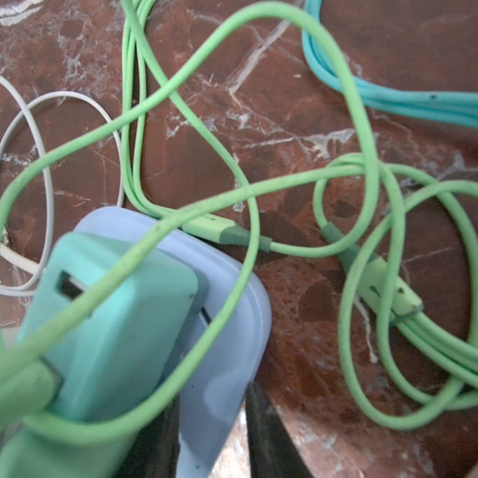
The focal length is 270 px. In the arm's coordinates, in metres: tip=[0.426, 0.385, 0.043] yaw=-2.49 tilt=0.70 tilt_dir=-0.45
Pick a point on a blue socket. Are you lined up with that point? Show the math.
Blue socket: at (234, 335)
Spot straight below the gripper: (206, 394)
Error right in the image: about 0.011 m
Error up in the image: about 0.019 m
Image right, in the arm's axes = (cos(yaw), sin(yaw)) = (cos(-2.49), sin(-2.49)) = (-0.795, -0.606)
Image up, in the arm's axes = (-sin(yaw), cos(yaw)) = (0.606, -0.795)
Move = error right * image right + error up * image up = 0.011 * (-0.795, -0.606) + 0.019 * (0.606, -0.795) = (0.003, -0.022) m
Goal = tip + move = (0.426, 0.385) + (0.003, -0.022) = (0.429, 0.363) m
Distance to move = sqrt(0.003^2 + (-0.022)^2) = 0.022 m
Lined up (within 0.02 m)? 0.022 >= 0.02, so no
